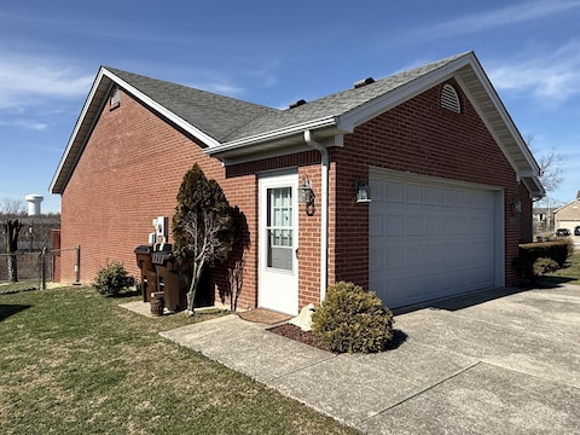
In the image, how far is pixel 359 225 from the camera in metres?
6.55

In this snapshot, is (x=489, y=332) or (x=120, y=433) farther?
(x=489, y=332)

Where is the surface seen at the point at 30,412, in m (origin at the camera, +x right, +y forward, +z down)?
(-2.59, 3.94, 1.95)

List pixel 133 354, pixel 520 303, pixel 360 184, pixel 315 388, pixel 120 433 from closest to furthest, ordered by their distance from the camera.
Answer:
pixel 120 433 < pixel 315 388 < pixel 133 354 < pixel 360 184 < pixel 520 303

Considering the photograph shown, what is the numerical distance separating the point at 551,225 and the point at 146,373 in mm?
80067

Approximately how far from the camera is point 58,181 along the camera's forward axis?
1717 centimetres

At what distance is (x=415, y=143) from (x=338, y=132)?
240cm

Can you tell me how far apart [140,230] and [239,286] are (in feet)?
15.9

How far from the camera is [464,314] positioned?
7.09 m

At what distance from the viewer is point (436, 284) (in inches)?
336

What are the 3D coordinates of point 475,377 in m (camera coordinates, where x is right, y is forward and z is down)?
(2.06, 4.35, 1.78)

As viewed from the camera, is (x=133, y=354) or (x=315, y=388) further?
(x=133, y=354)

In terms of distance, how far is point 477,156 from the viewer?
9386 mm

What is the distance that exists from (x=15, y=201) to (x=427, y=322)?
57.3 meters

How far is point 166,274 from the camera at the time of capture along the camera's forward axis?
806 centimetres

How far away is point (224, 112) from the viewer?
438 inches

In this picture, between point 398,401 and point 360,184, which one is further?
point 360,184

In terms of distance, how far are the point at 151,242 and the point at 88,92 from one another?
6.97 meters

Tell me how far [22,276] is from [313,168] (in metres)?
31.6

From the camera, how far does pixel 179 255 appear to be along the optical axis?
25.6 ft

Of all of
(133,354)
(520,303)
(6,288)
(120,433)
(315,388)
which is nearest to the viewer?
(120,433)

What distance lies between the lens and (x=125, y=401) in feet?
13.2

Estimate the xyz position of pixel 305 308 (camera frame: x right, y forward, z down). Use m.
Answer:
(0.24, 6.34, 1.47)
